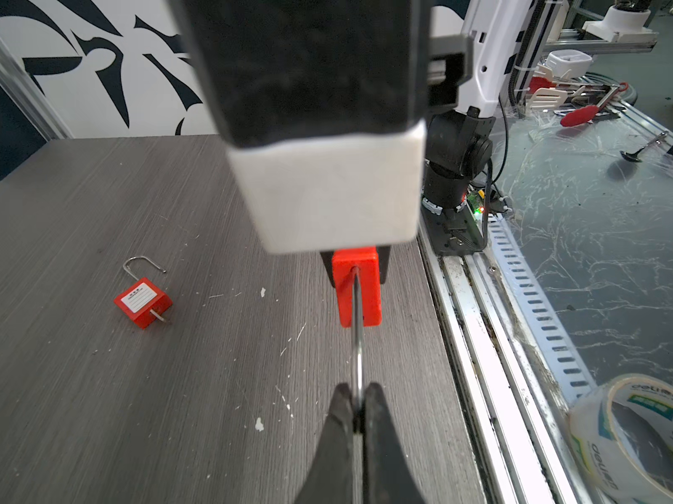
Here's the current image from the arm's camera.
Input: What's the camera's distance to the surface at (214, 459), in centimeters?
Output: Its depth is about 26.1 centimeters.
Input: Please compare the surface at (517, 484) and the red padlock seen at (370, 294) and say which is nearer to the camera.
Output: The red padlock seen at (370, 294) is closest.
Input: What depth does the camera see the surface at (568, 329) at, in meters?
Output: About 0.302 meters from the camera.
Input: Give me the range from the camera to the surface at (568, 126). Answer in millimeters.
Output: It's about 556 millimeters away.
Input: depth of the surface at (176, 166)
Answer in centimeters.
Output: Roughly 54.4 centimeters.
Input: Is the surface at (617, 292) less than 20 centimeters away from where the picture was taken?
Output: Nope.
